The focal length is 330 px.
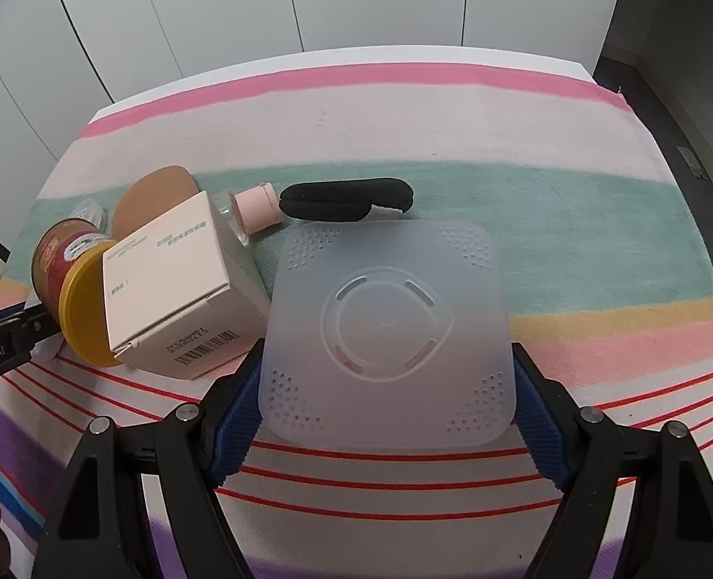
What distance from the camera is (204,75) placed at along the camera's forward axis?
24.8cm

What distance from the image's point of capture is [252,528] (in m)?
0.105

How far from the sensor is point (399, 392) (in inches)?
3.64

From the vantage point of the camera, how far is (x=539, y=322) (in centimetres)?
12.5

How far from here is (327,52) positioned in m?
0.232

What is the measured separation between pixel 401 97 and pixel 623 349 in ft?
0.648

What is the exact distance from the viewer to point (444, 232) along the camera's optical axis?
4.54 inches

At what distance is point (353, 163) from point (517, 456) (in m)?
0.161

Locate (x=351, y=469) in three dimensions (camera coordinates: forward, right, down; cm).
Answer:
(11.2, -0.3, 6.8)

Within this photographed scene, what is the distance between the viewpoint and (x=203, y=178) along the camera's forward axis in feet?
0.599

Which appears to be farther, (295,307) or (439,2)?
(439,2)

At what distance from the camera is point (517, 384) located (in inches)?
3.55

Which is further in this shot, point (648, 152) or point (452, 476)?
point (648, 152)

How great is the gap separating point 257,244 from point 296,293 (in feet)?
0.184

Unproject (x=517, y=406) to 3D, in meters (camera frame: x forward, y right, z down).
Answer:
(0.090, 0.049, 0.037)

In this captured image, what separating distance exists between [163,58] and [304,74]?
1064 millimetres

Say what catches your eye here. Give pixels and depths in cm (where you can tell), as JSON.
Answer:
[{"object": "black band", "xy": [347, 199]}, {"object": "pale carton", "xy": [174, 294], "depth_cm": 9.2}, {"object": "small pink-capped bottle", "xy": [255, 208], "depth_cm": 14.0}, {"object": "striped cloth", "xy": [493, 132], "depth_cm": 17.1}, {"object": "translucent square lid", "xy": [387, 332], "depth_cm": 10.1}]

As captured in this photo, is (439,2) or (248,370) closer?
(248,370)
